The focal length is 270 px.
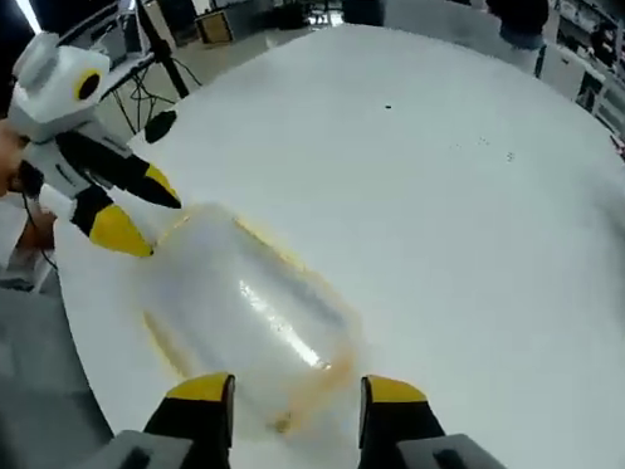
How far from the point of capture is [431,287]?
22.0cm

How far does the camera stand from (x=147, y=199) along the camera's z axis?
0.207 metres

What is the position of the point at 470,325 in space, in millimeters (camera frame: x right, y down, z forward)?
(141, 77, 194)

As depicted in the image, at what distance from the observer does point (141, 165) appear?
198 millimetres

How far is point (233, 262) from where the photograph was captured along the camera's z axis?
26.7cm

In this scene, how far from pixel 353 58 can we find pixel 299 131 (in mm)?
335

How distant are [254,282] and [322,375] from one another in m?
0.110

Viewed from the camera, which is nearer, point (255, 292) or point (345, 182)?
point (255, 292)

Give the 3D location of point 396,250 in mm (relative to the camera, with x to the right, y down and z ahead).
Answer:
(81, 15, 246)

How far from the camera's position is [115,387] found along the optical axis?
199mm

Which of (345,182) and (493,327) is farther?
(345,182)

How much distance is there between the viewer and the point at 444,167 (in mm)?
296

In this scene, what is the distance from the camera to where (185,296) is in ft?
0.830

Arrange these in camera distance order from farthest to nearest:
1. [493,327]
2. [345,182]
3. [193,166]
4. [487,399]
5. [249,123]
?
1. [249,123]
2. [193,166]
3. [345,182]
4. [493,327]
5. [487,399]

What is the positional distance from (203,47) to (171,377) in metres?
5.514

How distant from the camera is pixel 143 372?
20.9 centimetres

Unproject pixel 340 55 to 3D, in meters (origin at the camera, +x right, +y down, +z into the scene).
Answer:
(0.077, -0.447, 0.553)

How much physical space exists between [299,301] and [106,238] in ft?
0.553

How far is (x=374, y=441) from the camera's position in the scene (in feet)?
0.202

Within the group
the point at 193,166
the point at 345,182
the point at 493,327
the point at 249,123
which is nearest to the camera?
the point at 493,327

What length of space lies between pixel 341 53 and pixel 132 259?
64.8cm

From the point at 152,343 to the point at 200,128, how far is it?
1.271ft

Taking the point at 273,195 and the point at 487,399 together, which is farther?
the point at 273,195
